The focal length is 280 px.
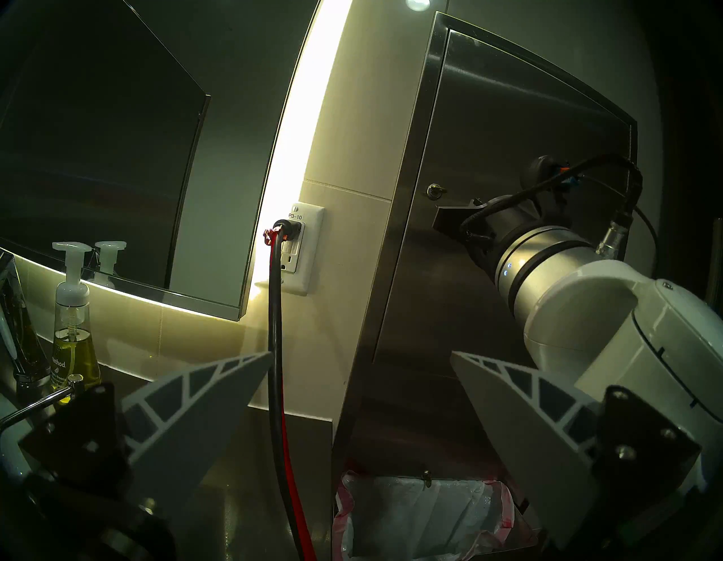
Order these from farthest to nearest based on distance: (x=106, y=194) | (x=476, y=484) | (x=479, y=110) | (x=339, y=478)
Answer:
(x=476, y=484)
(x=339, y=478)
(x=479, y=110)
(x=106, y=194)

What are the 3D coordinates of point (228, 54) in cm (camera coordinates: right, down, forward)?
(-15.8, -27.2, 27.9)

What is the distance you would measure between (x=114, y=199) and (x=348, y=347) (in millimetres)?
360

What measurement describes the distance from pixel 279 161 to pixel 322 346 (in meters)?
0.260

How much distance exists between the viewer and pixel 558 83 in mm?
365

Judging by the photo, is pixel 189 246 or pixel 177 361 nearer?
pixel 189 246

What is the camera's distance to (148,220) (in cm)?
29.6

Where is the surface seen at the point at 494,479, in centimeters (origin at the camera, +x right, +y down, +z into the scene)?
(27.6, 40.6, 50.0)

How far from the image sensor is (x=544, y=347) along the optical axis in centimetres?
15.4

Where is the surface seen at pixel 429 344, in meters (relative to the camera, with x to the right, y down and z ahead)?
(0.102, 0.093, 0.400)

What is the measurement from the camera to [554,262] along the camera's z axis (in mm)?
156

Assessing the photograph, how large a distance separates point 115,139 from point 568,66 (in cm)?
68.9

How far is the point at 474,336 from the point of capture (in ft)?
1.329

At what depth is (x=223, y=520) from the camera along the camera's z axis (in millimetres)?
246

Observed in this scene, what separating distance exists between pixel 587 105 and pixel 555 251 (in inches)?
17.25

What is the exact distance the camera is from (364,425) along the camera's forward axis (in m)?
0.417

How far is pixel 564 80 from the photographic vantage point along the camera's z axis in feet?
1.197

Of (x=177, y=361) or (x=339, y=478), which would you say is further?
(x=339, y=478)

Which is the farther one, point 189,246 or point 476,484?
point 476,484

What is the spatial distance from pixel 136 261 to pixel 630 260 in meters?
0.783

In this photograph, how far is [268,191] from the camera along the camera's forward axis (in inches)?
11.87

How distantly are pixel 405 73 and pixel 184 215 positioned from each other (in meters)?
0.343

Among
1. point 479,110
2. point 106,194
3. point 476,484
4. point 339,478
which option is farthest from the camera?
point 476,484
